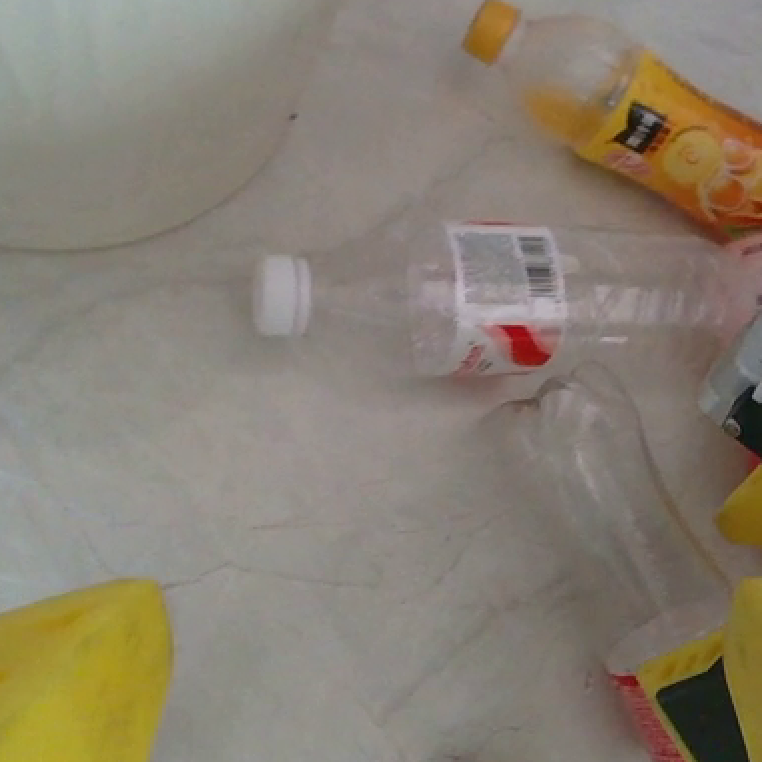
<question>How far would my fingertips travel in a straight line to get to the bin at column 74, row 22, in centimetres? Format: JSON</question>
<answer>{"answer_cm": 16.6}</answer>
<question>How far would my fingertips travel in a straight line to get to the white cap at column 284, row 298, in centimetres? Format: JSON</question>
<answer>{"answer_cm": 22.1}</answer>
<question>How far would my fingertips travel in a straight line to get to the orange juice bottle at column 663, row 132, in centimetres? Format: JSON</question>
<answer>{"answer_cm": 34.3}</answer>
